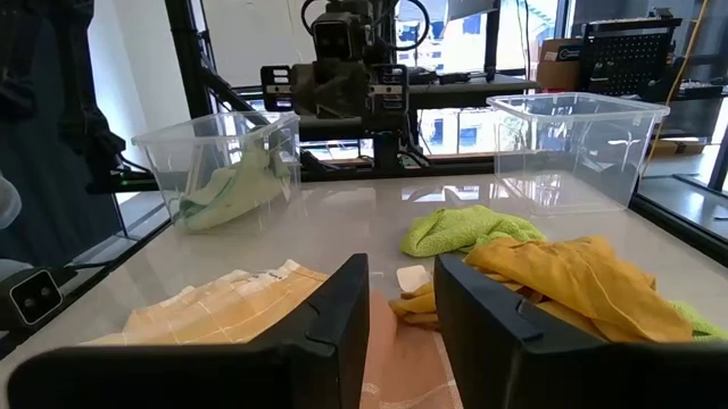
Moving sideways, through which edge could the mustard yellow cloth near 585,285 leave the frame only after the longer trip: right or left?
Left
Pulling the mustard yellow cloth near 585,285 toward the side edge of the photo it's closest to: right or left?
Right
